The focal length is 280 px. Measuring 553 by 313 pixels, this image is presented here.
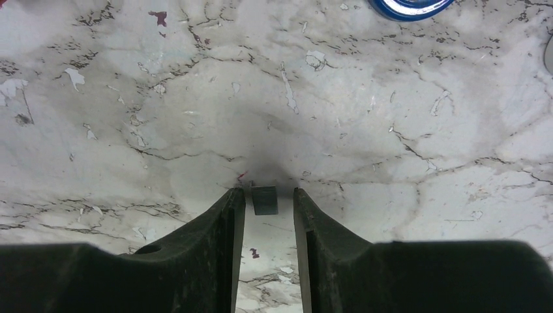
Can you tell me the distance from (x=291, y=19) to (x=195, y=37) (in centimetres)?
3.8

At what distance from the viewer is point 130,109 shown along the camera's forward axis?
12.7cm

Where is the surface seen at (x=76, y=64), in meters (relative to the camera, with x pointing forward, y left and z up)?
(0.116, 0.084, 0.039)

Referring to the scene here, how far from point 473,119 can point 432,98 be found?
2.4 centimetres

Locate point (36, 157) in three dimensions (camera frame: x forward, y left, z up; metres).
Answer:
(0.140, 0.121, 0.000)

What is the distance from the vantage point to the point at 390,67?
11.6cm

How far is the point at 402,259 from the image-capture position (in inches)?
1.28

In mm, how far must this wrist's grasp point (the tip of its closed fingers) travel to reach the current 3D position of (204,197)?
35

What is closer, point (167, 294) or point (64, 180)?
point (167, 294)

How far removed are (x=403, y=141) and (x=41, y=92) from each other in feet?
0.542

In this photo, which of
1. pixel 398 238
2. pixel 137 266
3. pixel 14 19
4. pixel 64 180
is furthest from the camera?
pixel 398 238

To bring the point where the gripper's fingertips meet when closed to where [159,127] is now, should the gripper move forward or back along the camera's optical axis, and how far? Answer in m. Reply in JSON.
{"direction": "back", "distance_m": 0.018}

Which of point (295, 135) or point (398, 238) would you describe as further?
point (398, 238)

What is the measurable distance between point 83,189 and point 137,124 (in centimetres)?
5.5

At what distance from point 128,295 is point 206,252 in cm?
3.3

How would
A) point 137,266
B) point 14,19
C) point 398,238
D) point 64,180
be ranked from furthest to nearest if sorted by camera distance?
point 398,238, point 64,180, point 14,19, point 137,266

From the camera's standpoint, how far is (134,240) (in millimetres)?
172

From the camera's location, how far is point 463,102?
0.124 m

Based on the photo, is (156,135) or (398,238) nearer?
(156,135)

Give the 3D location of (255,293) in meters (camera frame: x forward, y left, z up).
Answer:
(0.201, 0.016, -0.096)

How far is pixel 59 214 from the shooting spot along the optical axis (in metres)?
0.161

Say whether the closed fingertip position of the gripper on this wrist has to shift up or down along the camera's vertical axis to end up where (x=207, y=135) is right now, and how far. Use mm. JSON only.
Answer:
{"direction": "up", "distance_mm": 29}

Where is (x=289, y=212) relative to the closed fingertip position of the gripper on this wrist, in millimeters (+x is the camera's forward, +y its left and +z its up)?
(10, -12, -12)

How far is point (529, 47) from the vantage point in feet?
0.368

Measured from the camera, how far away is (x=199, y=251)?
2.82 inches

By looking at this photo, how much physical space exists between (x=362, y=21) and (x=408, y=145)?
0.204ft

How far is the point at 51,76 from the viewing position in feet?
0.390
